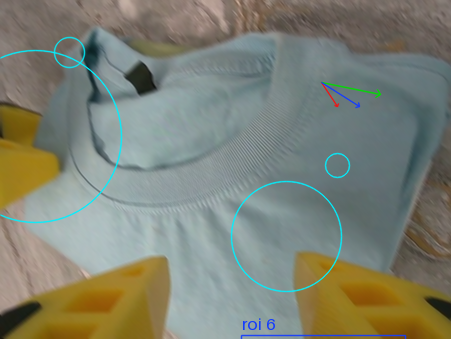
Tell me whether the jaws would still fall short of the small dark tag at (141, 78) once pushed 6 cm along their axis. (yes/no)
Yes.
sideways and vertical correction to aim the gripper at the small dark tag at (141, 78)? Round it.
5 cm to the left and 4 cm up, then it's aligned.
